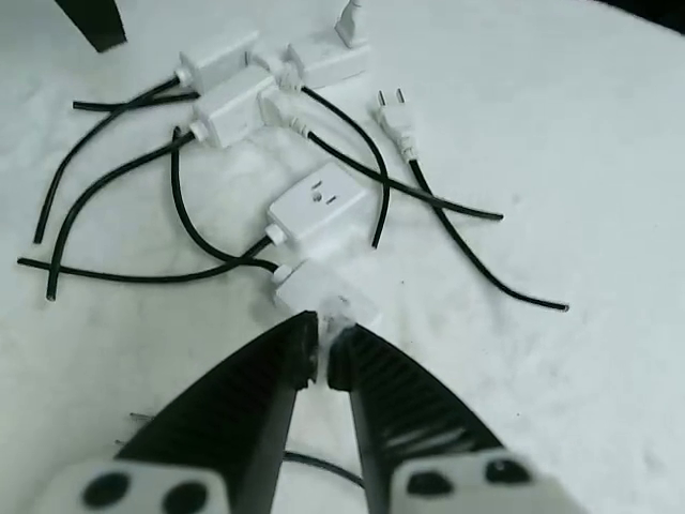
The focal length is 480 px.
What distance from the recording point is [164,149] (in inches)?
10.89

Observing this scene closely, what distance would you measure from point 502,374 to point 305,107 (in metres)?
0.196

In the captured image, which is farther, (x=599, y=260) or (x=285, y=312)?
(x=599, y=260)

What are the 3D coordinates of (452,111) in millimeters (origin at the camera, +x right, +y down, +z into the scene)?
(65, -94, 312)

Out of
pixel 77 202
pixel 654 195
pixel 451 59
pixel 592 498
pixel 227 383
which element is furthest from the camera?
pixel 451 59

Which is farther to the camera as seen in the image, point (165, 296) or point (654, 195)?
point (654, 195)

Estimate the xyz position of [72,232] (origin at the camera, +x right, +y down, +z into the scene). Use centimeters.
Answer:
(-14.8, -1.3, 25.6)

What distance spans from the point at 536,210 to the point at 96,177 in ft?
0.829

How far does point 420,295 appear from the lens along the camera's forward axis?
10.02 inches

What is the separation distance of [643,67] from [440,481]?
371 mm

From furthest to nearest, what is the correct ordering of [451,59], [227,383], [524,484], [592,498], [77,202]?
[451,59], [77,202], [592,498], [227,383], [524,484]

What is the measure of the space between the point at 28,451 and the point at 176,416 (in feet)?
0.546

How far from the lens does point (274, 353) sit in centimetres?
11.8

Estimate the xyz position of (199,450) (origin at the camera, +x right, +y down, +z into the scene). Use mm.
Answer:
(-26, 33, 84)

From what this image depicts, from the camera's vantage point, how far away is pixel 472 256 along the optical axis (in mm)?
262

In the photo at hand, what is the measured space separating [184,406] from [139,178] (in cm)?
21.1

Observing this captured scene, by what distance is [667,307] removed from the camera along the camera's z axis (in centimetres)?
26.2

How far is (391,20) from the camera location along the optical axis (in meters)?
0.347

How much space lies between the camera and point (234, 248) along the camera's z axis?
0.849 ft

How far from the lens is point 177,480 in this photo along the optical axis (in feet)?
0.243

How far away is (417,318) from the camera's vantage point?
24.9 centimetres

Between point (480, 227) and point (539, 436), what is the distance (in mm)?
113

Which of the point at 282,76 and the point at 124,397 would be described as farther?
the point at 282,76
